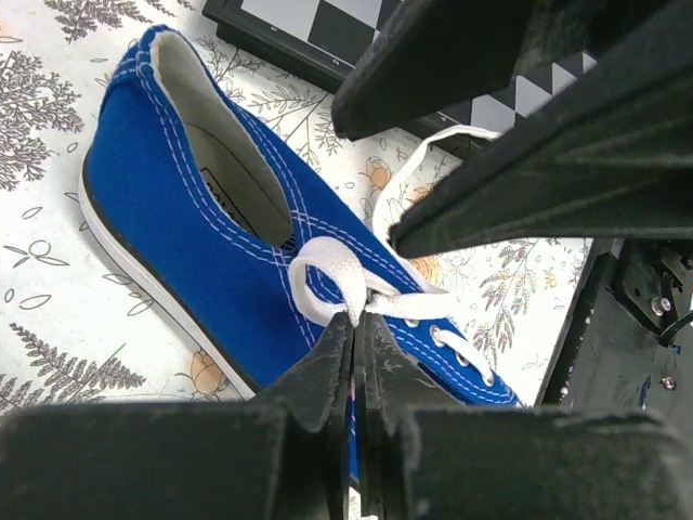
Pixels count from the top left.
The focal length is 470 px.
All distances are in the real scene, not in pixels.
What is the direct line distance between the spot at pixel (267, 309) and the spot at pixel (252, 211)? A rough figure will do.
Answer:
I'd say 0.06 meters.
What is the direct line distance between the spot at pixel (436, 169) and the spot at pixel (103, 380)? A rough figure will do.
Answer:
I'd say 0.21 meters.
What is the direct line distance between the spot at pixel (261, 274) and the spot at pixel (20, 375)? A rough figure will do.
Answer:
I'd say 0.09 meters.
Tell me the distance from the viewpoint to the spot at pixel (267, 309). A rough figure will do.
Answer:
It's roughly 0.16 meters from the lens.
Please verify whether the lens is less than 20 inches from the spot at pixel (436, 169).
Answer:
Yes.
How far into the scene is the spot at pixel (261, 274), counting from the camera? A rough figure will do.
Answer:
The depth is 0.16 meters.
